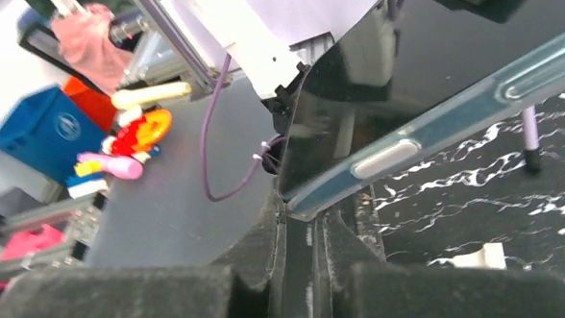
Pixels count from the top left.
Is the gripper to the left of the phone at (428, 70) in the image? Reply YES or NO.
YES.

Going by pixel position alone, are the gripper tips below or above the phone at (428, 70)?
Below.

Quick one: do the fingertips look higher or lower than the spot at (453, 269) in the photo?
Higher.

